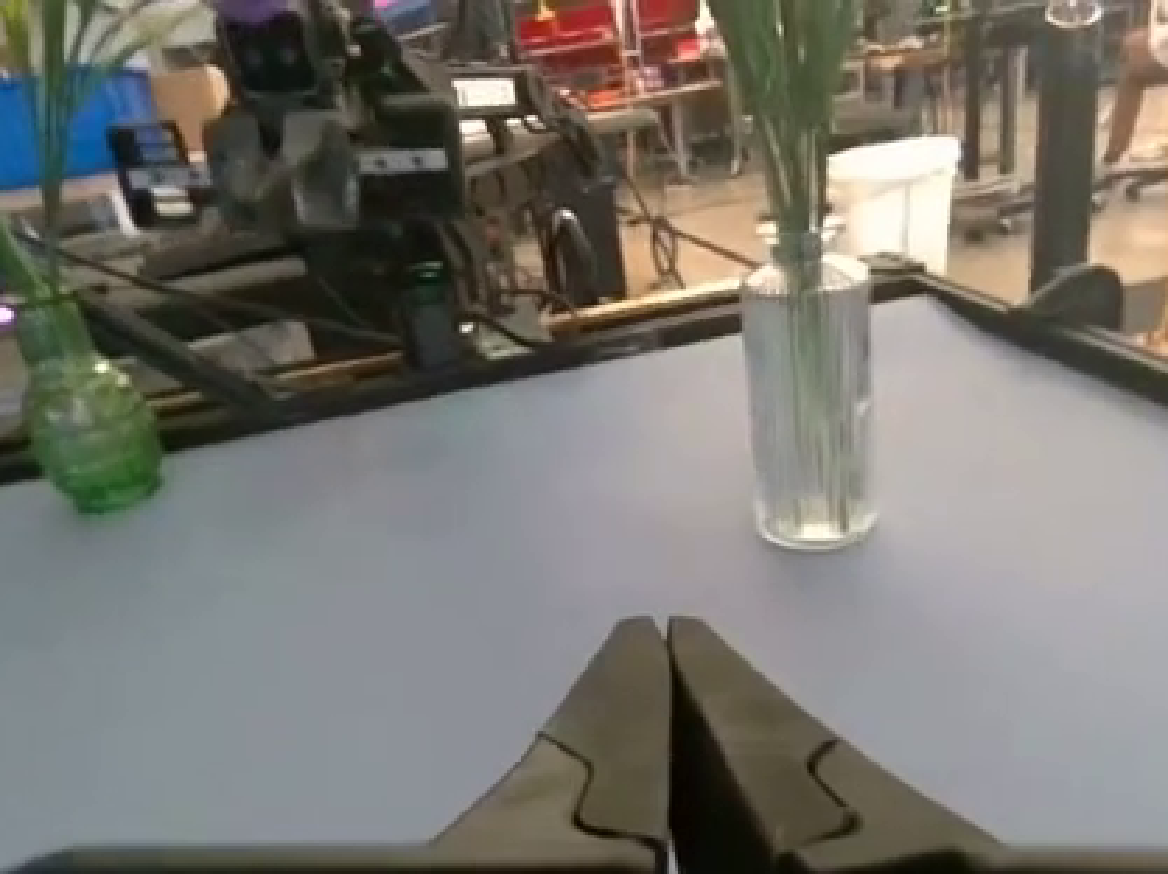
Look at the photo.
Judging from the image, the green vase is about 5.1 in long.
The distance between the lens and the green vase is 21.3 in.
